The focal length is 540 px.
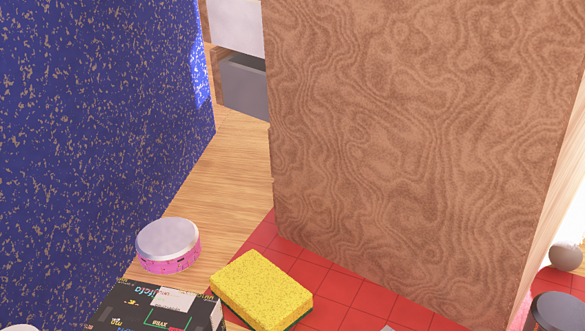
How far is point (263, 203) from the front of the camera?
826 millimetres

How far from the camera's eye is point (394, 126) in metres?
0.544

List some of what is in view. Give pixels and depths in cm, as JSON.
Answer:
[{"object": "ball", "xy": [565, 255], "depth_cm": 66.7}, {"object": "can", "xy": [168, 245], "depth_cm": 70.7}, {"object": "sponge", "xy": [261, 293], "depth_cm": 64.2}]

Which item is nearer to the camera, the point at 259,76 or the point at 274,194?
the point at 259,76

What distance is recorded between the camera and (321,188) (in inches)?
25.96

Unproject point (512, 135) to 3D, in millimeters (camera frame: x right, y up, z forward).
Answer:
(193, 26, 470)

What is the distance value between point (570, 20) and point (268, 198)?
1.724 ft

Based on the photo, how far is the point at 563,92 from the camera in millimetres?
425

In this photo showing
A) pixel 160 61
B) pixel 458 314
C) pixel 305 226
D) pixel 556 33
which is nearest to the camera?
pixel 556 33

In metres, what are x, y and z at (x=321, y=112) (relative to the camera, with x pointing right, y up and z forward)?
(0.032, 0.059, 0.596)

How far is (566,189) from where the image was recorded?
25.28 inches

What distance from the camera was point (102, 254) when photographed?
83.2 cm

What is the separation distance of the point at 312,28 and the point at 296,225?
0.287m

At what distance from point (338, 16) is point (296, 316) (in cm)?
34.4

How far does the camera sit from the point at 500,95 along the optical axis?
1.505 ft

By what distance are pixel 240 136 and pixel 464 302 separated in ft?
1.705

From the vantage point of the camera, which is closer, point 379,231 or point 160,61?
point 379,231

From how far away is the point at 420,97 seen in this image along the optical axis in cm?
50.8
